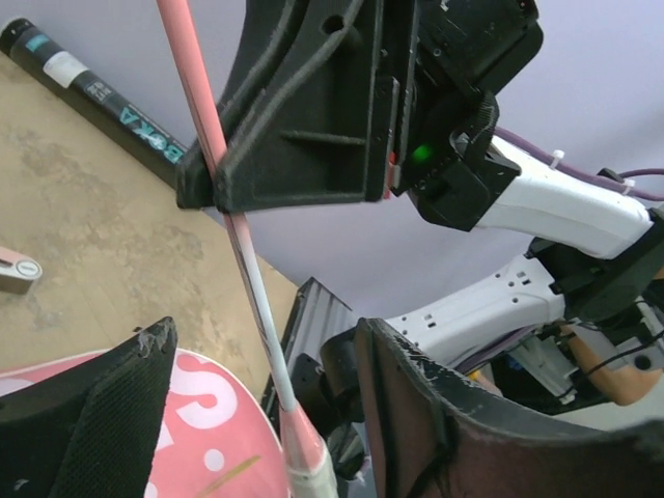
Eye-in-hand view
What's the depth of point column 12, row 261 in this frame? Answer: Approx. 40.3 cm
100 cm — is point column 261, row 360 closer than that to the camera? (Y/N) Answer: Y
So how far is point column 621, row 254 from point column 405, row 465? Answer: Approx. 40.6 cm
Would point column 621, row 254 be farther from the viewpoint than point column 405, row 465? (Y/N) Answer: Y
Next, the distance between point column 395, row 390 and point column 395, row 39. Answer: Approx. 14.1 cm
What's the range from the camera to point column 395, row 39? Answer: Approx. 18.3 cm
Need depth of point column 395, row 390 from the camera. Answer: Approx. 11.0 cm
